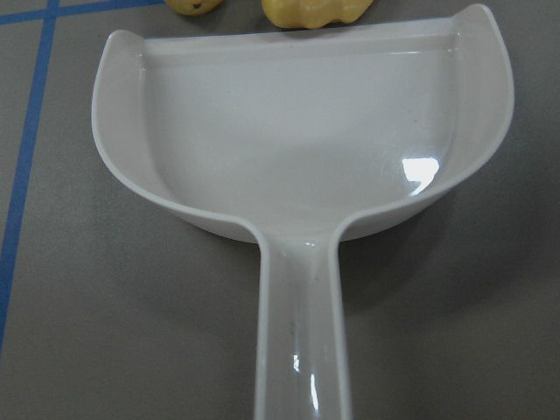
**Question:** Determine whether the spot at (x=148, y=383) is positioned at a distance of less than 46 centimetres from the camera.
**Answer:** Yes

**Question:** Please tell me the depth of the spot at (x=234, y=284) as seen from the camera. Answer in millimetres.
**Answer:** 226

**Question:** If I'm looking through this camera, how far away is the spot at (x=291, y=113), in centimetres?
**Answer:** 26.1

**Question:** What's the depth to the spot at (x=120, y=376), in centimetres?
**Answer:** 21.4

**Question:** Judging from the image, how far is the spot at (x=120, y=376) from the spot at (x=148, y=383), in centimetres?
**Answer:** 1.6

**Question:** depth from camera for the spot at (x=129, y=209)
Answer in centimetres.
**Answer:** 24.7

